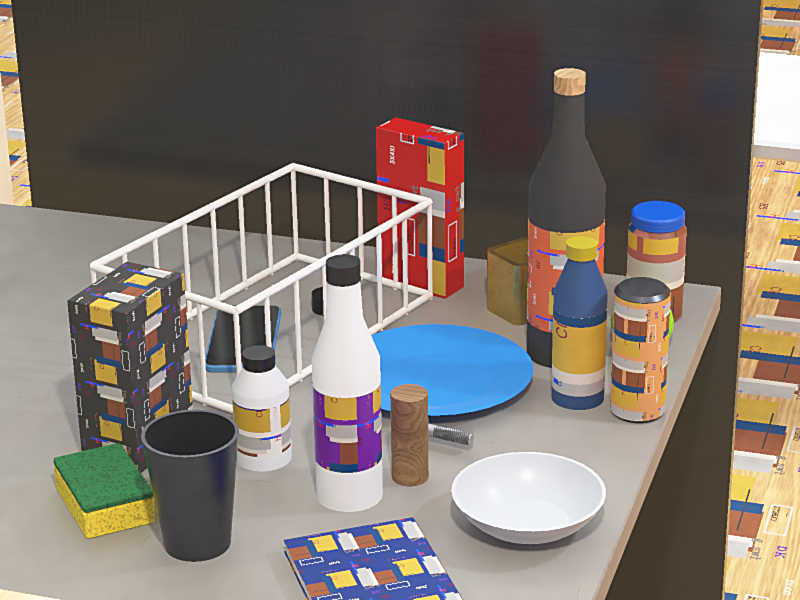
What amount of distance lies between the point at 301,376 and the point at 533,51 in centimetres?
50.4

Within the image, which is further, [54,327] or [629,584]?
[629,584]

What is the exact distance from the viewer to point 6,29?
5053mm

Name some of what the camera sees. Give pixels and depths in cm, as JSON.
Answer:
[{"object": "sponge", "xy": [104, 490], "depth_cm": 176.0}, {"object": "jar", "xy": [659, 247], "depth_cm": 206.7}]

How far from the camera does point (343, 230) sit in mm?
2433

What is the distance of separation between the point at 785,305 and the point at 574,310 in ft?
5.633

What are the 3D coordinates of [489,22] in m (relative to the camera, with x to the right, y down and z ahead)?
(0.101, -0.313, 2.263)

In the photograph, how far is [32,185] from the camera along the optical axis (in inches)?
100.15

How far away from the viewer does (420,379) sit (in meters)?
2.003

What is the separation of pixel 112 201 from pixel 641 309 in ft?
2.904

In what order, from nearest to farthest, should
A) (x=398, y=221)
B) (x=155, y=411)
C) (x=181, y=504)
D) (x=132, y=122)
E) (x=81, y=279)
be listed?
(x=181, y=504), (x=155, y=411), (x=398, y=221), (x=81, y=279), (x=132, y=122)

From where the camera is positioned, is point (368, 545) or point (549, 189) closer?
point (368, 545)

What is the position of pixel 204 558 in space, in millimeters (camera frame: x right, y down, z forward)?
(-167, 221, 1714)

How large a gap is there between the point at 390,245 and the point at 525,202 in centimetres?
22.1

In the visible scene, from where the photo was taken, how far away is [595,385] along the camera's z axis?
76.47 inches

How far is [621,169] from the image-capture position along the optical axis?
2289 mm

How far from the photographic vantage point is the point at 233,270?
2.256 meters

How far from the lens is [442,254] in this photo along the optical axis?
7.082 feet
